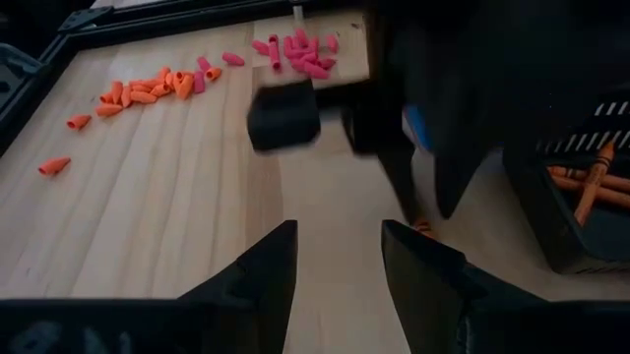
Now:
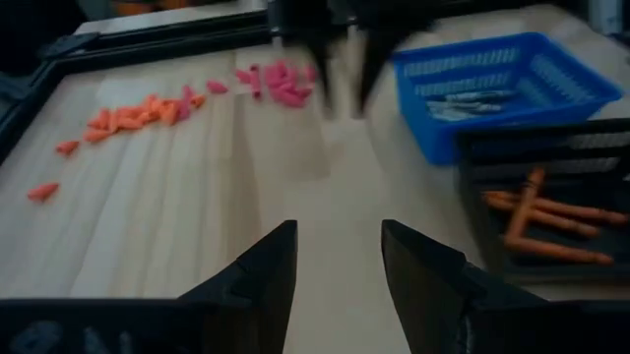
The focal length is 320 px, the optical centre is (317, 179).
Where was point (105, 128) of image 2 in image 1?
[118, 102]
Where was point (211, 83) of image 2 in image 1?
[227, 55]
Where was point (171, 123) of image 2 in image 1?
[186, 97]
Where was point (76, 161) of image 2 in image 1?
[88, 136]
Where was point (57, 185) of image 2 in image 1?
[68, 160]
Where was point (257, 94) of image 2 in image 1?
[276, 66]
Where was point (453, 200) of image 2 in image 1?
[501, 177]
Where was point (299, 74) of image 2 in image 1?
[321, 44]
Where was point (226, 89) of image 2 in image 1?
[244, 62]
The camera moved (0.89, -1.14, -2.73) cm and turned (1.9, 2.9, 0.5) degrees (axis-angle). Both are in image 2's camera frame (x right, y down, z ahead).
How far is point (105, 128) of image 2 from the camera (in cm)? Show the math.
In image 1: (118, 102)
Lens distortion: small
With the camera's turn undone = (118, 102) rotated by (-1.9, -2.9, -0.5) degrees = (96, 113)
Disparity in y = 113 − 128 = -15 px
Pixels from centre = 113 − 179 = -66 px
Depth = (focal length × move down − pixels from centre × move ahead) / disparity = (320 × (-1.14) − (-66) × (-2.73)) / (-15) = (-364.8 − 180.18) / (-15) = -544.98 / (-15) = 36.3 cm
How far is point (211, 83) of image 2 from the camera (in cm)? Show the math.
In image 1: (227, 55)
Lens distortion: small
With the camera's turn undone = (227, 55) rotated by (-1.9, -2.9, -0.5) degrees = (209, 66)
Disparity in y = 66 − 83 = -17 px
Pixels from centre = 66 − 179 = -113 px
Depth = (focal length × move down − pixels from centre × move ahead) / disparity = (320 × (-1.14) − (-113) × (-2.73)) / (-17) = (-364.8 − 308.49) / (-17) = -673.29 / (-17) = 39.6 cm
